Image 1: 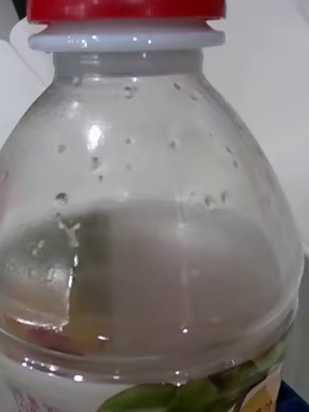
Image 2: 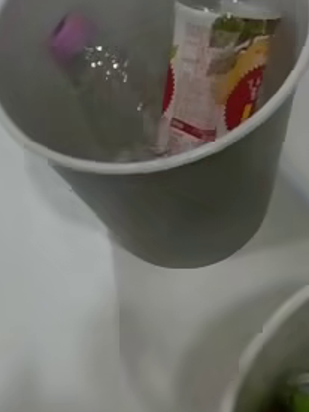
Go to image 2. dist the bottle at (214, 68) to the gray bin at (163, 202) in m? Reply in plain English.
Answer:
About 0.089 m, straight-line.
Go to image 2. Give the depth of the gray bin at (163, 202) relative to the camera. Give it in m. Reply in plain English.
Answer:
About 0.368 m.
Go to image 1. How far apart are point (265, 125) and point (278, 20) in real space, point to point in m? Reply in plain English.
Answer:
I get 0.177 m.
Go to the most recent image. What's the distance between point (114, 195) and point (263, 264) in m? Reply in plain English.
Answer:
Around 0.205 m, point to point.
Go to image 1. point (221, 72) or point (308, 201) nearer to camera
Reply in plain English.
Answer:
The closer one is point (308, 201).
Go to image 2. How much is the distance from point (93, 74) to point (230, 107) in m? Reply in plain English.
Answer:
Roughly 0.118 m.
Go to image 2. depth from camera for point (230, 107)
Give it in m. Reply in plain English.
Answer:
It's about 0.385 m away.
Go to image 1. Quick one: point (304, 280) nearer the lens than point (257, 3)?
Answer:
Yes.
